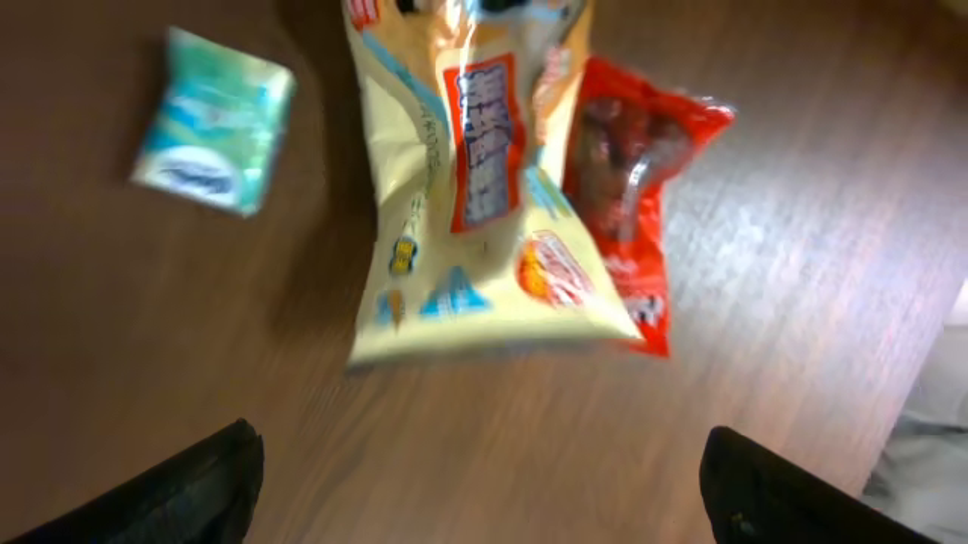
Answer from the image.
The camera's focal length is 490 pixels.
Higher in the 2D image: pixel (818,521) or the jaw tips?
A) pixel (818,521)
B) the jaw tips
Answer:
B
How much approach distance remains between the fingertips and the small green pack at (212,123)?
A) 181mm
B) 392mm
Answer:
A
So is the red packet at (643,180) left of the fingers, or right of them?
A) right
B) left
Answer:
A
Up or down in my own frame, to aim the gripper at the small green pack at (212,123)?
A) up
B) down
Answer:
A
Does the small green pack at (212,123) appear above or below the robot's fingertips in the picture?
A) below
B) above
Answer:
B
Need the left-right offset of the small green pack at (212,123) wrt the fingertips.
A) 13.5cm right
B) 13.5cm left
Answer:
B
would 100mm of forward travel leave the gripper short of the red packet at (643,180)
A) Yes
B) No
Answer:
A
